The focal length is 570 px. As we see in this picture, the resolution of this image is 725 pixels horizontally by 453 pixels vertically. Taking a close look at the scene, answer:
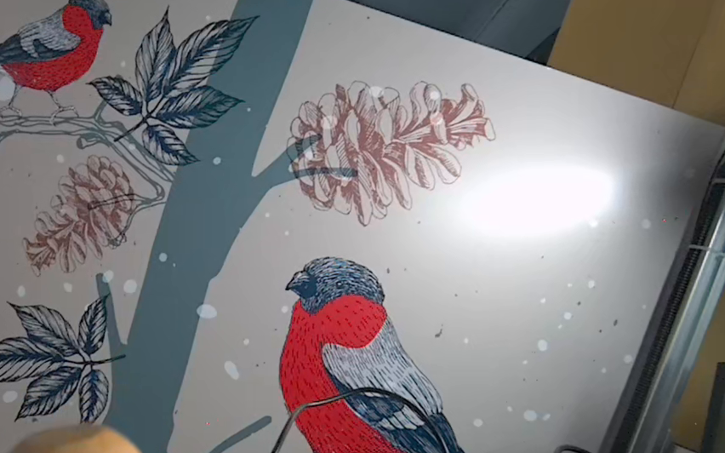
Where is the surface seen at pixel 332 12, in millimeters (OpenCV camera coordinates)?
(-46, -240, 738)

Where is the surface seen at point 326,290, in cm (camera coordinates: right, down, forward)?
(-5.0, 7.6, 72.1)

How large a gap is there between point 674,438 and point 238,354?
51.1 centimetres

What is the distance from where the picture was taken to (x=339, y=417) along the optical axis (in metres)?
0.716

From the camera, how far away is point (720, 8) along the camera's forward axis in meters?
0.900

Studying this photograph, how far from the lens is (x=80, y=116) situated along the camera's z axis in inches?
26.98

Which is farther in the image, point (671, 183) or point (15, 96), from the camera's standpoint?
point (671, 183)

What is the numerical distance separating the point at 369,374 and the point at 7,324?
0.472 meters

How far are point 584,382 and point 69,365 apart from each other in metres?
0.634

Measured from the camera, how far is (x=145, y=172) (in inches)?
27.33

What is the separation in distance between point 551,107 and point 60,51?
0.602m

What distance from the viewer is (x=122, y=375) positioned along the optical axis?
0.676 meters

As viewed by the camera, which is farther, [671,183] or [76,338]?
[671,183]

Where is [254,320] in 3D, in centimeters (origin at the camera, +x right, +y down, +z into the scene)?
(-13.7, 11.1, 70.6)

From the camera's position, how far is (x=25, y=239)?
26.20 inches

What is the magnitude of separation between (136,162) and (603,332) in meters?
0.595

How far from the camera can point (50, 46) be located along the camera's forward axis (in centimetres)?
68.4

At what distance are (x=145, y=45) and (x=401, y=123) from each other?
32.9 centimetres

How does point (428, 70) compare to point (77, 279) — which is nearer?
point (77, 279)

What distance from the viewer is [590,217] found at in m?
0.769

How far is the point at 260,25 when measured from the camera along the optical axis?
725mm
